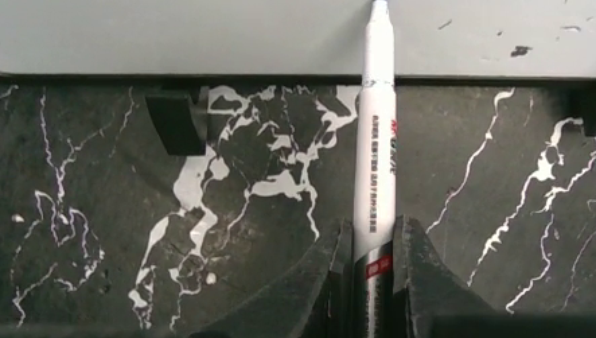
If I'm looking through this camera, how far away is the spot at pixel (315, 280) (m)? roughly 0.103 m
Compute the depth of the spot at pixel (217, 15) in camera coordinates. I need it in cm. roughly 17.6 cm
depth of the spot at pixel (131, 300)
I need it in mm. roughly 238 mm
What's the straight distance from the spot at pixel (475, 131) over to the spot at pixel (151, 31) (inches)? roughly 5.0 in
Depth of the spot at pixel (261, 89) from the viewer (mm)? roughly 228 mm
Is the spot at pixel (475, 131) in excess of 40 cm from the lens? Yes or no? no
